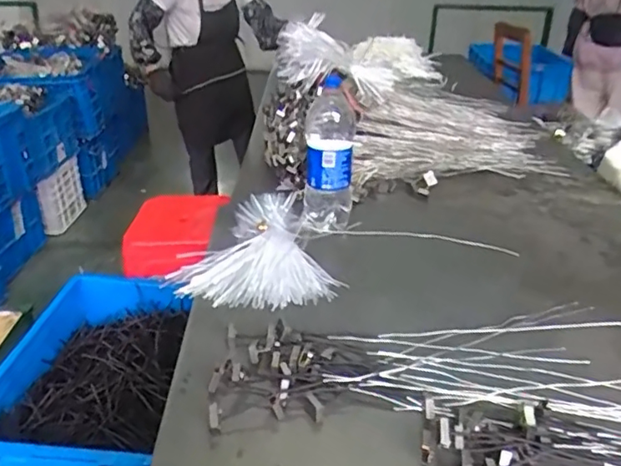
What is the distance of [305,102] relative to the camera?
5.756 ft

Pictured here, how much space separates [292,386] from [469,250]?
22.18 inches

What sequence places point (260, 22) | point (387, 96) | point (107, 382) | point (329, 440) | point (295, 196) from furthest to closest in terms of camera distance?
point (260, 22), point (387, 96), point (295, 196), point (107, 382), point (329, 440)

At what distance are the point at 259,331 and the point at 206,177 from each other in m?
1.907

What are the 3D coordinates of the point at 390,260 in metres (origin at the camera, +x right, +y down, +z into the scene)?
(0.167, 0.057, 1.174)

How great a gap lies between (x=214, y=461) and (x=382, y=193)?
2.964 ft

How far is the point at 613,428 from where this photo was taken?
0.737 metres

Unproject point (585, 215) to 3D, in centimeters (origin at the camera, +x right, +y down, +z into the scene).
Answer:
(63.8, -4.2, 129.7)

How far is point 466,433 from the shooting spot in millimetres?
709

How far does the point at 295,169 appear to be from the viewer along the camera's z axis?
142.2 cm

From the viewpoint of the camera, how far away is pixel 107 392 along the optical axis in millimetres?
1132

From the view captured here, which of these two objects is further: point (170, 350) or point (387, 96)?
point (387, 96)

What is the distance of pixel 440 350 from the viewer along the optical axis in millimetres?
871

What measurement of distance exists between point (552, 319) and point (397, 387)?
32.1cm

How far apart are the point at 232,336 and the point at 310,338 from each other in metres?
0.125

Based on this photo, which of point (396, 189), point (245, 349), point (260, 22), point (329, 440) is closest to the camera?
point (329, 440)

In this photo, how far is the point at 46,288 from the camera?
2584 mm

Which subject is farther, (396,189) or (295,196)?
(396,189)

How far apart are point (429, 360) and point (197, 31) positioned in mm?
2042

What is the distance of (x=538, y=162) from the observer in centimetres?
152.5

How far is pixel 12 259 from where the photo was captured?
2.429 metres

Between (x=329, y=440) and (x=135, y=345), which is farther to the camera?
(x=135, y=345)

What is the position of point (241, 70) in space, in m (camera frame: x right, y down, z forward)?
(-0.351, -0.829, 2.852)
